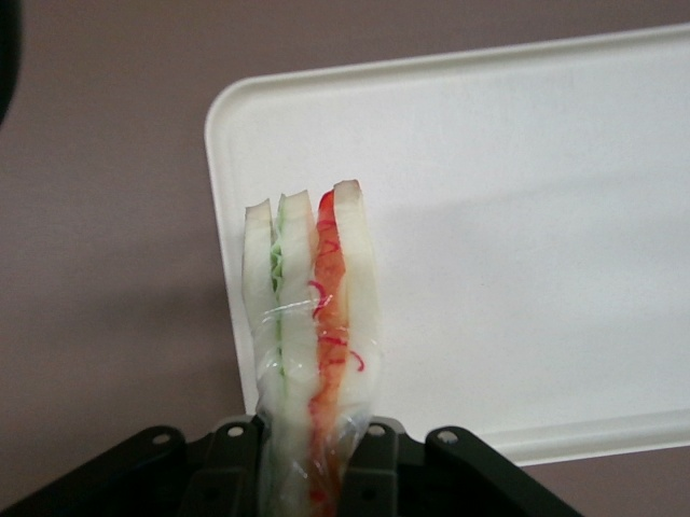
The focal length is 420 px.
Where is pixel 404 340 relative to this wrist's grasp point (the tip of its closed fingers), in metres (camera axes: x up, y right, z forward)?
(0.002, 0.050, 0.113)

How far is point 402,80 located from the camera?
0.865ft

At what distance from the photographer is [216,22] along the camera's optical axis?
262 mm

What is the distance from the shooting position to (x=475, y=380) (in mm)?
280

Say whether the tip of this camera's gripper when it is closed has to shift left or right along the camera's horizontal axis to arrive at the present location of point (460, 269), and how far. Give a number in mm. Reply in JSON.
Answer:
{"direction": "right", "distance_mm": 86}

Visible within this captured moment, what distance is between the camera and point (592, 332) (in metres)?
0.278

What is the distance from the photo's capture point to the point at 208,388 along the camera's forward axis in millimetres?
281

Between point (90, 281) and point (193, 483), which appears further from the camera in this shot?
point (90, 281)

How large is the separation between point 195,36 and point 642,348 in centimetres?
35.7

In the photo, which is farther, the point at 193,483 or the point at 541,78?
the point at 541,78

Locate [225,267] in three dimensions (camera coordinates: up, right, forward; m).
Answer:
(-0.002, -0.079, 0.272)

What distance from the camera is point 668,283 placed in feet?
0.906

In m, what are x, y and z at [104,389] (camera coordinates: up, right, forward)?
(-0.085, -0.165, 0.281)

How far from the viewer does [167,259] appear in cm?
27.3

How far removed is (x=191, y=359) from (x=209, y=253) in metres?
0.072

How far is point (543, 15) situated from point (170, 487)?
0.313 metres

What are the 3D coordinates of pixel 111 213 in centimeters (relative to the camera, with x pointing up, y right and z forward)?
(3.3, -15.4, 27.1)

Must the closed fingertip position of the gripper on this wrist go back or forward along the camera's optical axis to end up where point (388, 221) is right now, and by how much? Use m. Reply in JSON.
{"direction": "forward", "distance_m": 0.107}

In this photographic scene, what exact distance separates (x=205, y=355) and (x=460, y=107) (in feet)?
0.764

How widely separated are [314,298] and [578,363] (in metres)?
0.222

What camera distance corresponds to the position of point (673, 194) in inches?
10.69

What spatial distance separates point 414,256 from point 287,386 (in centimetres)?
16.4

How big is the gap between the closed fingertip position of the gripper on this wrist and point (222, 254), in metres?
0.141

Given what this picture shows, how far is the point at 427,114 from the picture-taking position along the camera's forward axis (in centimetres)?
26.5

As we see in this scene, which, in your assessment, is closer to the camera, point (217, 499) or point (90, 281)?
point (217, 499)
